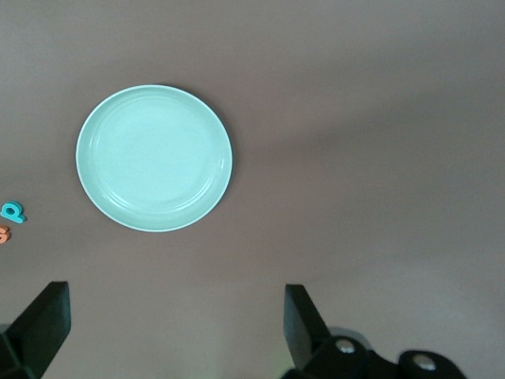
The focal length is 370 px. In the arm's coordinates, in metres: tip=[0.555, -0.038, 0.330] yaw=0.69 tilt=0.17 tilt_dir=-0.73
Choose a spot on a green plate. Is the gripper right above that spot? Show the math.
Green plate: pixel (152, 159)
Spot straight below the gripper: (187, 134)
Offset right in the picture ≈ -0.047 m
Offset up in the picture ≈ -0.033 m
Picture right, in the arm's axes = (cos(yaw), sin(yaw)) = (cos(0.69), sin(0.69)) = (0.771, 0.637)
Picture up, in the arm's axes = (-sin(yaw), cos(yaw)) = (-0.637, 0.771)
Move = offset right · picture right + offset up · picture up = -0.047 · (0.771, 0.637) + (-0.033) · (-0.637, 0.771) = (-0.015, -0.055) m
Goal = tip + move = (0.555, -0.038) + (-0.015, -0.055) = (0.540, -0.093) m
Distance to move = √((-0.015)² + (-0.055)²) = 0.057 m
Lined up (within 0.02 m)? 0.057 ≥ 0.02, so no
